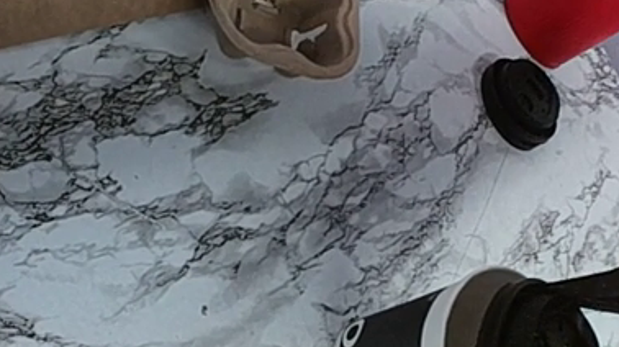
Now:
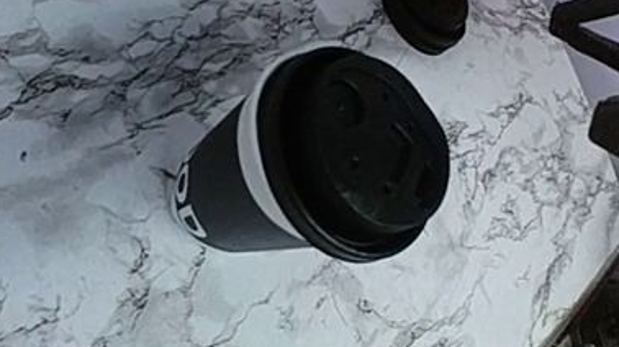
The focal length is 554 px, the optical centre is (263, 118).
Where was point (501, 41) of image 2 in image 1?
[582, 120]
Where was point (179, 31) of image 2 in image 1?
[323, 169]
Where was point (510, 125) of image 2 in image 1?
[593, 204]
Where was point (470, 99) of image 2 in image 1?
[561, 186]
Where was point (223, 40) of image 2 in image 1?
[360, 171]
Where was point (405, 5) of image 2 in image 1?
[506, 109]
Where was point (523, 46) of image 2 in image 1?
[600, 121]
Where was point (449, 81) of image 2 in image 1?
[543, 173]
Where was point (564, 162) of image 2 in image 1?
out of view
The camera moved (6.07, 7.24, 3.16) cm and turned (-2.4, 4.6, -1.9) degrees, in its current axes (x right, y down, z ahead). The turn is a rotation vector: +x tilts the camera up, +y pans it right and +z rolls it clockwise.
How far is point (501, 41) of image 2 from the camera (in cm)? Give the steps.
Match in image 1: (582, 120)
Lens distortion: too large to triangulate
Depth ≈ 55.0 cm
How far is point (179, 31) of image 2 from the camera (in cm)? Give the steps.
Match in image 1: (323, 169)
Lens distortion: small
With the camera's turn undone = (323, 169) rotated by (2.4, -4.6, 1.9) degrees = (277, 147)
Shift in y = 147 - 31 = 116 px
Pixels from centre = 147 - 118 = 29 px
Depth = (focal length · move down - pixels from centre · move ahead) / shift = (554 · 7.24 - 29 · 3.16) / 116 = (4010.96 - 91.64) / 116 = 3919.32 / 116 = 33.8 cm
